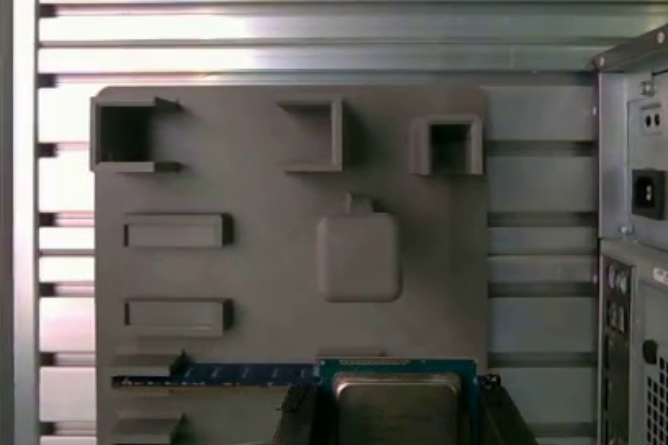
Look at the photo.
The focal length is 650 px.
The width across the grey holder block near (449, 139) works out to 3.5 cm.
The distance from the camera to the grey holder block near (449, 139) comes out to 34.6 cm.
